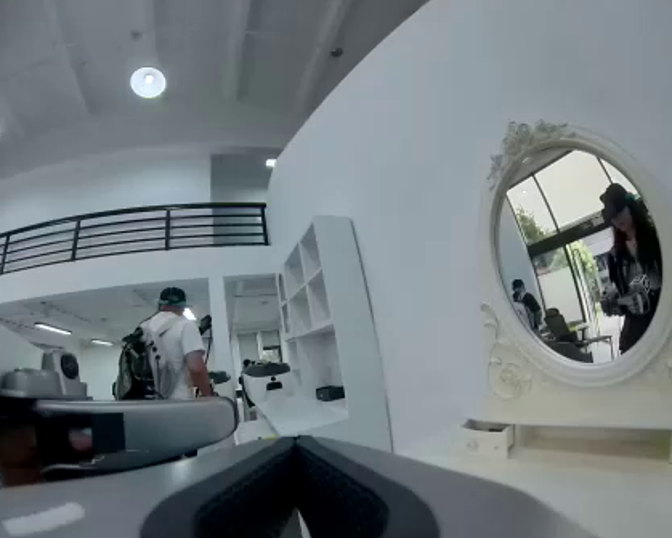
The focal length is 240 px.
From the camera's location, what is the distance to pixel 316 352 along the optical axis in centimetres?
184.5

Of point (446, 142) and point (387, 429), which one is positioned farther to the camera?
point (387, 429)

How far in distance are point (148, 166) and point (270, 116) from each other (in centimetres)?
265.4

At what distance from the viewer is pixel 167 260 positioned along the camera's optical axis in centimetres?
302.0

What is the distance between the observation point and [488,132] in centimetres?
74.5

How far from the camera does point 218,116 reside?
4.347 metres

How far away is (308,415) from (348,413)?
304 mm

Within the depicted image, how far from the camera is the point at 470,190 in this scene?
836mm

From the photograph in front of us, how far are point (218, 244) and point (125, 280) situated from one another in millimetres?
1491

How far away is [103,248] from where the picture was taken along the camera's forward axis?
279.4 cm

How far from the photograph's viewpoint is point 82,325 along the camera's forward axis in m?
2.998

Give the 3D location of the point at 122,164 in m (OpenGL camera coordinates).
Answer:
(-3.869, 2.194, -3.488)

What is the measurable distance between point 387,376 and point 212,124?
5.343 metres

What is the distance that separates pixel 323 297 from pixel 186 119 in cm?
495.8

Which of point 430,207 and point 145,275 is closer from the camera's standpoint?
point 430,207

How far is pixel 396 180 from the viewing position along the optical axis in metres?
1.189

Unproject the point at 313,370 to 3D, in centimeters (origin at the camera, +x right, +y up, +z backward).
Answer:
(-16.5, -79.2, -178.4)

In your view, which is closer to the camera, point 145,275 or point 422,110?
point 422,110

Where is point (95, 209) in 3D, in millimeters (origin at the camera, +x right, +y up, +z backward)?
(-4082, 1272, -3053)

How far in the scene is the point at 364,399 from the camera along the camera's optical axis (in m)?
1.173

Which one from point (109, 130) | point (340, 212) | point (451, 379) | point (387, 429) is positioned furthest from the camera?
point (109, 130)

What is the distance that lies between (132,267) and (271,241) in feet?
7.018

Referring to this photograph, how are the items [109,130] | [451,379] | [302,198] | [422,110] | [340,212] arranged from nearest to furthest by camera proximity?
[451,379] → [422,110] → [340,212] → [302,198] → [109,130]
